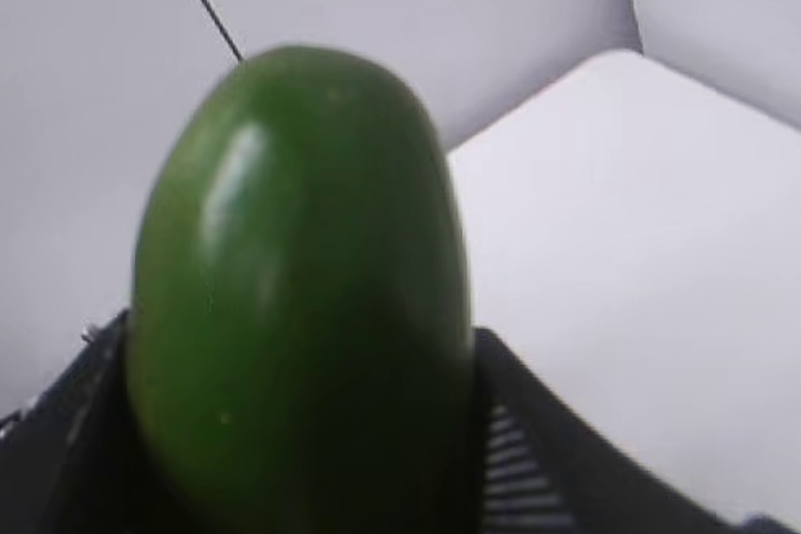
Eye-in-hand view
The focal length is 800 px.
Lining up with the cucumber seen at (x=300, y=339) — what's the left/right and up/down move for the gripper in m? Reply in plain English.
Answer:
The offset is 0.000 m right and 0.025 m up.
